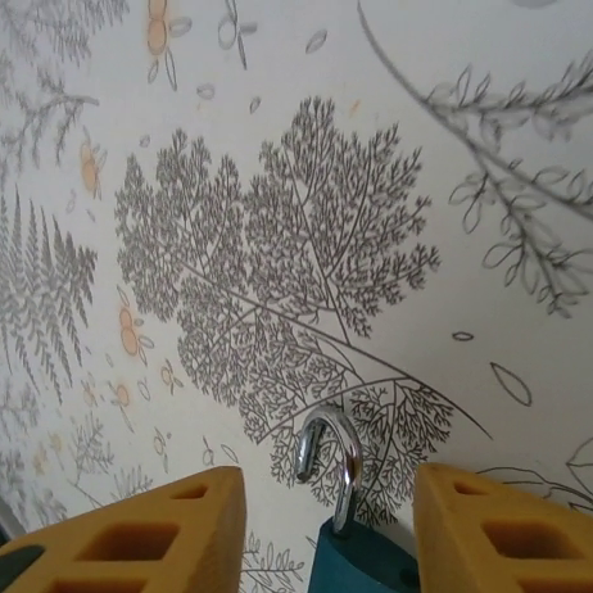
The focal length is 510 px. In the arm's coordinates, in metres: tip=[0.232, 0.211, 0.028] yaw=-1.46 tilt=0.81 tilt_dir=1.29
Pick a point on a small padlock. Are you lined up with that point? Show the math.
Small padlock: at (365, 576)
Spot straight below the gripper: (385, 461)
Gap right in the image: about 0.003 m
Gap up in the image: about -0.019 m
Image right, in the arm's axes = (cos(yaw), sin(yaw)) = (cos(-1.46), sin(-1.46)) = (0.111, -0.994)
Image up, in the arm's axes = (-sin(yaw), cos(yaw)) = (0.994, 0.111)
Move = gap right * image right + gap up * image up = 0.003 * (0.111, -0.994) + (-0.019) * (0.994, 0.111) = (-0.019, -0.005) m
New position = tip + move = (0.232, 0.211) + (-0.019, -0.005) = (0.213, 0.206) m
Distance to move = sqrt((-0.019)^2 + (-0.005)^2) = 0.01965 m
Lined up (within 0.02 m)? 0.01965 < 0.02, so yes
